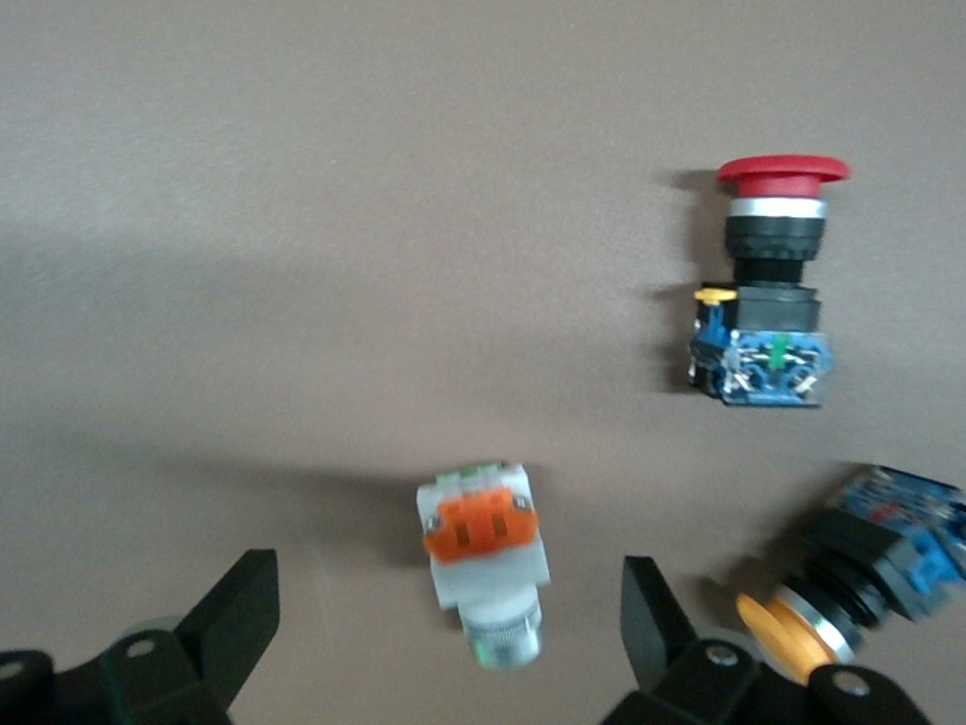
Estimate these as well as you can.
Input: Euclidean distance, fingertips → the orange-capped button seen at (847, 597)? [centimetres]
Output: That's about 13.6 centimetres.
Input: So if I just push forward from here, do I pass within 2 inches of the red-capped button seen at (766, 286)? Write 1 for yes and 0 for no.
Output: 0
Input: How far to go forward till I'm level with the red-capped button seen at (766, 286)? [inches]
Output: Close to 1.0 inches.
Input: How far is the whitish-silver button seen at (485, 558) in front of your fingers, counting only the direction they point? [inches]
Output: 0.8 inches from the fingertips.
